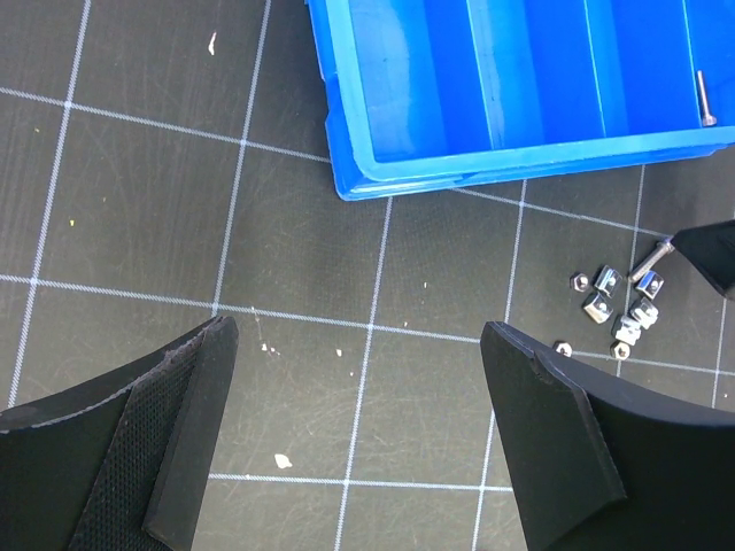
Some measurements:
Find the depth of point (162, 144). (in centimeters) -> approximately 28.2 cm
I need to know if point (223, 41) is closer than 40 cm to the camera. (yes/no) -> yes
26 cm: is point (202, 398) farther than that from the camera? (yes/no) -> no
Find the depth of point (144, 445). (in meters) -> approximately 0.087 m
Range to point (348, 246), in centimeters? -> approximately 31.1 cm
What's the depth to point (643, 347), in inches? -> approximately 14.7 in
